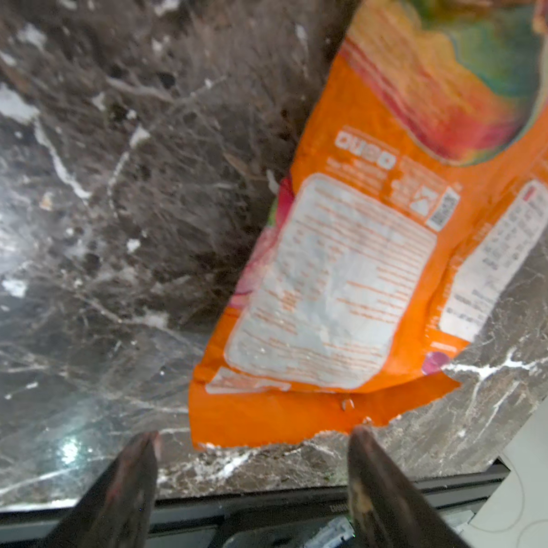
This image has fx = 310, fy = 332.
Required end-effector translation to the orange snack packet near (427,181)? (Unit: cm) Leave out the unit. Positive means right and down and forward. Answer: (+5.1, -7.0, +2.6)
